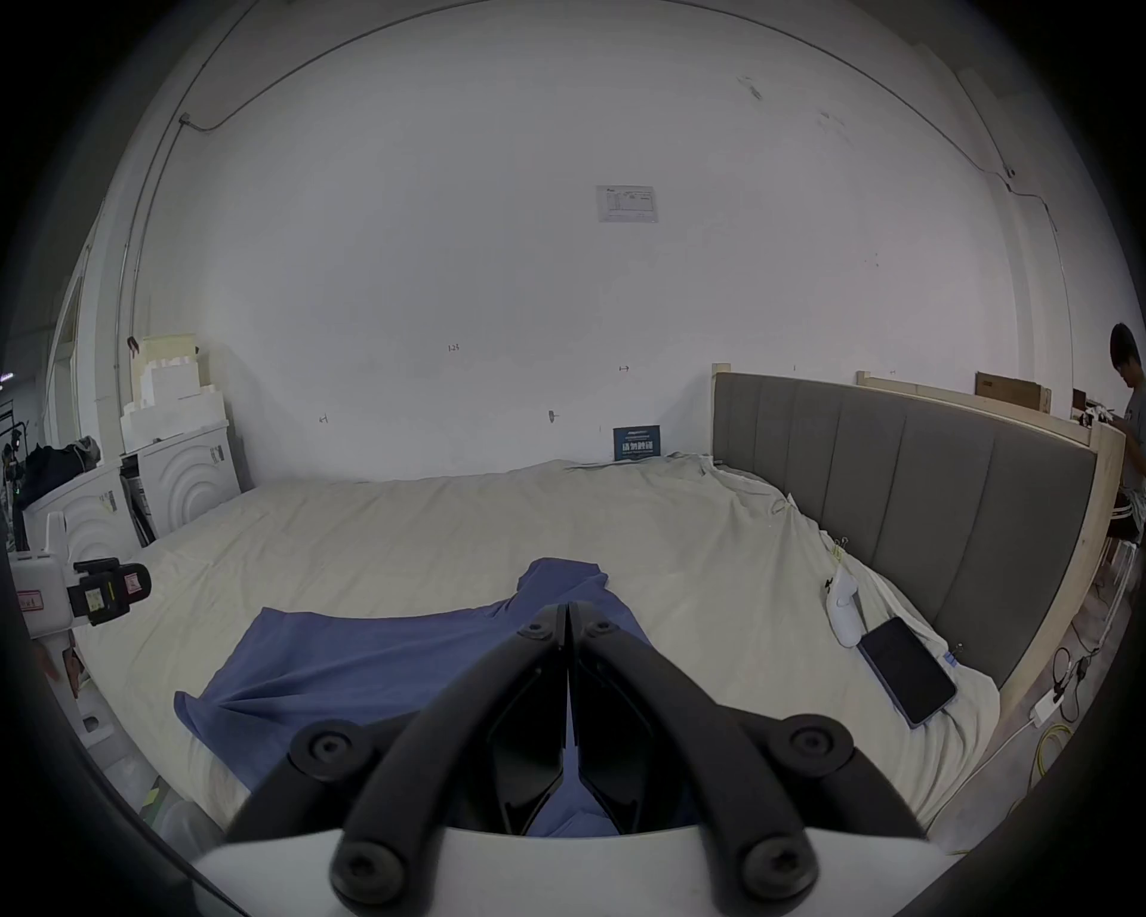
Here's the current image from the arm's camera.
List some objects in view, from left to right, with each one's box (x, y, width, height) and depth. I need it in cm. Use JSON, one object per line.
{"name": "dark blue sign", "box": [613, 426, 48, 35], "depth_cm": 125.1}
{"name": "white handheld device", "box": [826, 563, 38, 85], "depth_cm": 32.5}

